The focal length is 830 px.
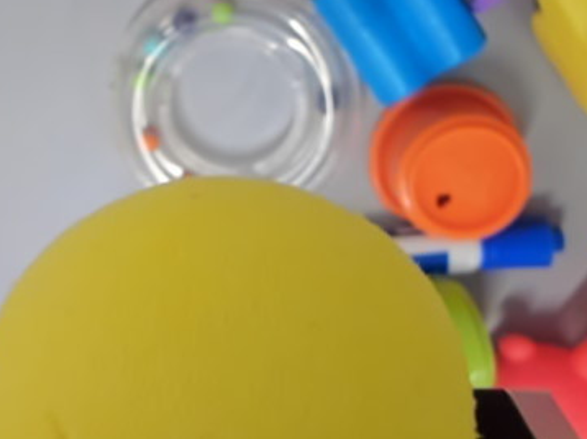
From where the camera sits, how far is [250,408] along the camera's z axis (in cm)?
6.9

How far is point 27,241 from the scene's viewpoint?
298 millimetres

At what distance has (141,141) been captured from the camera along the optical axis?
28.1 cm

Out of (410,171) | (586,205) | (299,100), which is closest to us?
(410,171)

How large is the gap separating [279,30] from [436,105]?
0.06 meters

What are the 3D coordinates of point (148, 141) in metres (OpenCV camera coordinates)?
(-0.050, -0.027, 0.281)

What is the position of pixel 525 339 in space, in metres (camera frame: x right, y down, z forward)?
(0.081, 0.042, 0.302)

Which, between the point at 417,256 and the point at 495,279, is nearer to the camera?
the point at 417,256

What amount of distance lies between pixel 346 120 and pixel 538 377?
4.34 inches

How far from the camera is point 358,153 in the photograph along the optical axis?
29.2cm

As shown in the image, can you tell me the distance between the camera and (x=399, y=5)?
0.24 m

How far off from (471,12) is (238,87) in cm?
7.9

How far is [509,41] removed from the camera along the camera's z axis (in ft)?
0.92

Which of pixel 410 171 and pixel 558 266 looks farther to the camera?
pixel 558 266

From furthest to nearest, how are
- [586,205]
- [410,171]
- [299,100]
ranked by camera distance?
[586,205] > [299,100] > [410,171]

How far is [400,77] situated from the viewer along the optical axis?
0.25 meters

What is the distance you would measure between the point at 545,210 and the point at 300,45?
10.6cm

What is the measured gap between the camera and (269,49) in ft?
0.90

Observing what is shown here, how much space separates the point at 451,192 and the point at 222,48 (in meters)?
0.09

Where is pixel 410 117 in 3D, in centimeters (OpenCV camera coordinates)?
(3.8, -3.3, 27.0)

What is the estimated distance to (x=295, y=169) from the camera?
290 millimetres

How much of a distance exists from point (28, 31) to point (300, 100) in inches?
3.72

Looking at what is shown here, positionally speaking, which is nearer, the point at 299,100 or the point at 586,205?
the point at 299,100
